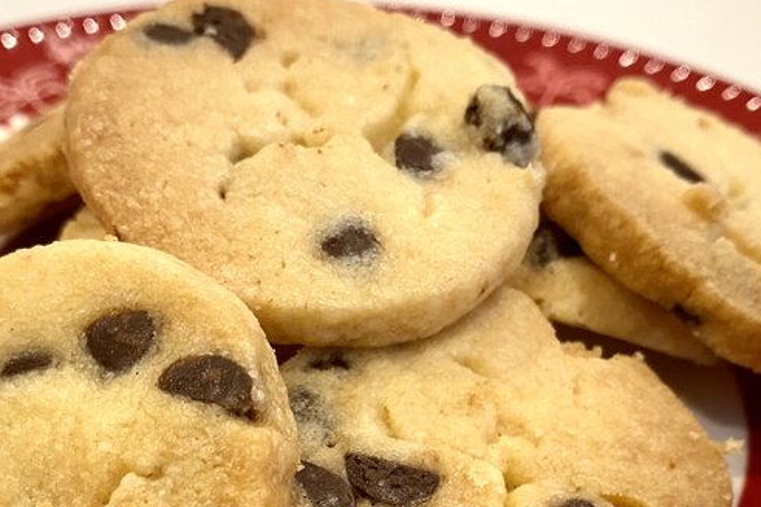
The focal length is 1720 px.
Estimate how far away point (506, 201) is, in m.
0.20
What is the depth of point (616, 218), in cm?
20.8
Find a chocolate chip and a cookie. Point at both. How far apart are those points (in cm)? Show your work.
Chocolate chip: pixel (211, 384), depth ≈ 17.5 cm
Cookie: pixel (308, 159), depth ≈ 20.3 cm
Offset across the image ≈ 2.9 cm
Depth offset = 20.3 − 17.5 = 2.8 cm
Distance = √(offset across the image² + depth offset²) = √(2.9² + 2.8²) = 4.0 cm
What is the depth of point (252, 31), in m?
0.22
